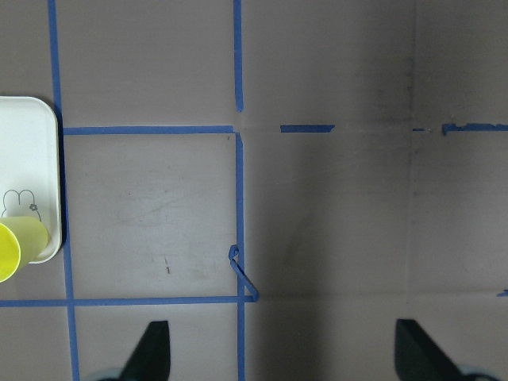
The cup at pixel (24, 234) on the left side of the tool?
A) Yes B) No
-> A) Yes
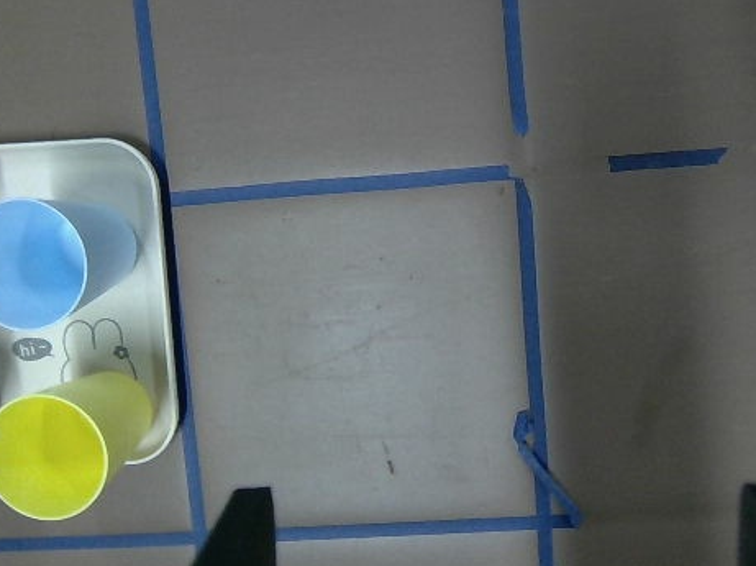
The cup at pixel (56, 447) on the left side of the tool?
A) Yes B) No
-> A) Yes
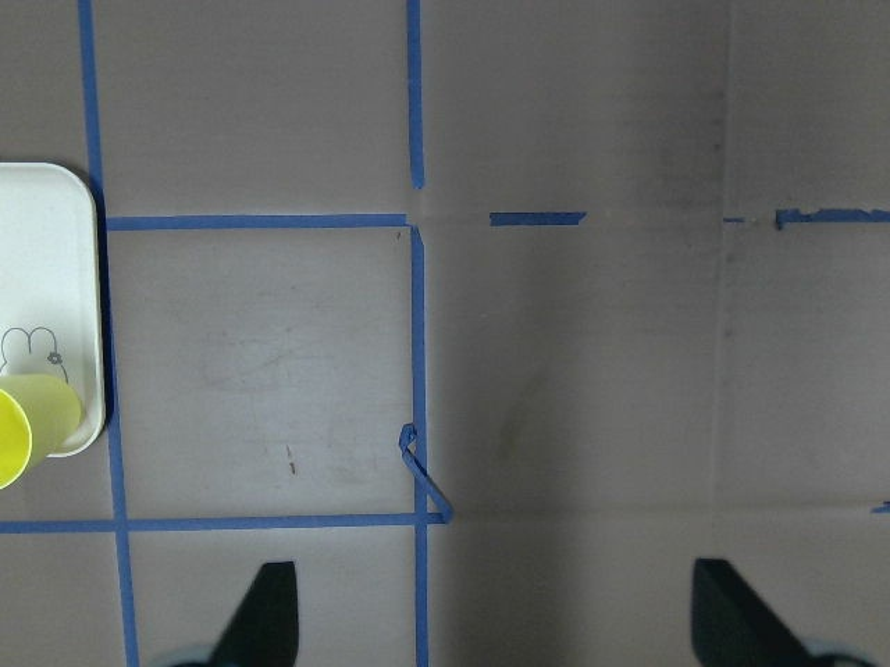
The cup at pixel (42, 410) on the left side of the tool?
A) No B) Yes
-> B) Yes
